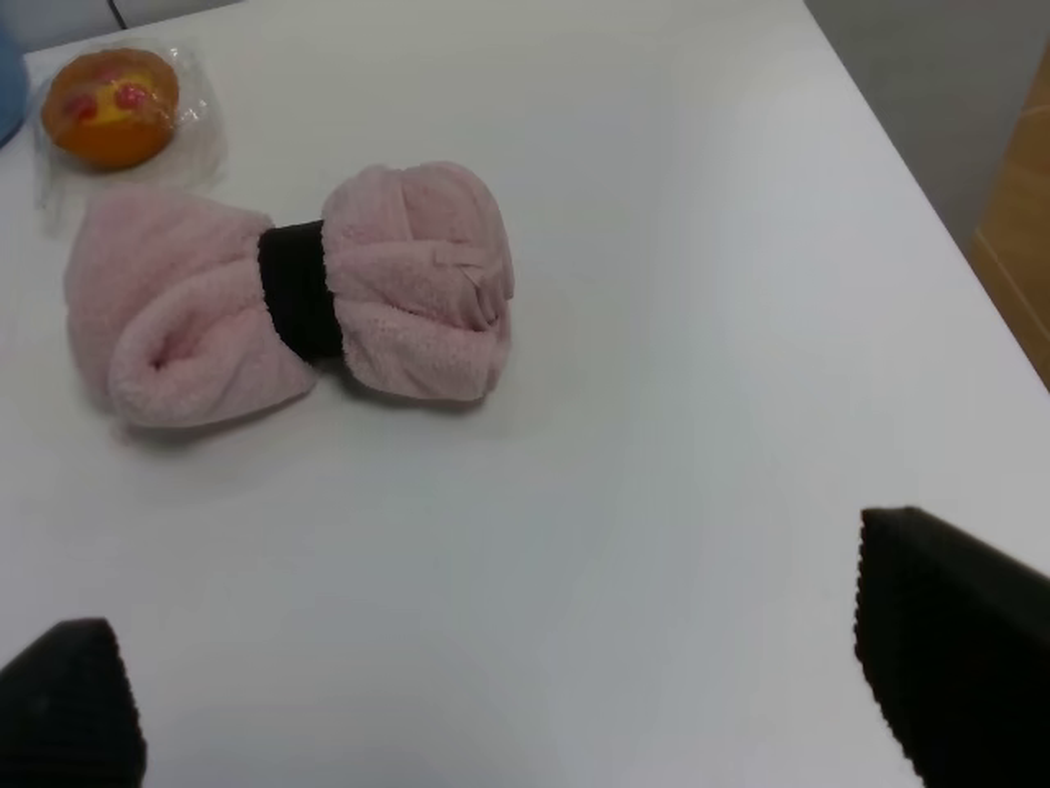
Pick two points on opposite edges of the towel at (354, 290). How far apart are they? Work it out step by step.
Actual size: about 17.2 cm
Edge pixels: (68, 311), (513, 279)
Apparent size = sqrt((513 - 68)^2 + (311 - 279)^2) = 446 px
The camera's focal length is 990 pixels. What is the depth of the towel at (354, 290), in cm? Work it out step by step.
Depth = focal length * actual size / apparent size = 990 * 17.2 / 446 = 38.2 cm
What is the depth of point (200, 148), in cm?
53.5
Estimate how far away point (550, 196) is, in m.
0.486
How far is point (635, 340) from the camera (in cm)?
42.5
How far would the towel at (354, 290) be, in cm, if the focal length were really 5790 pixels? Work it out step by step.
Depth = focal length * actual size / apparent size = 5790 * 17.2 / 446 = 223.3 cm
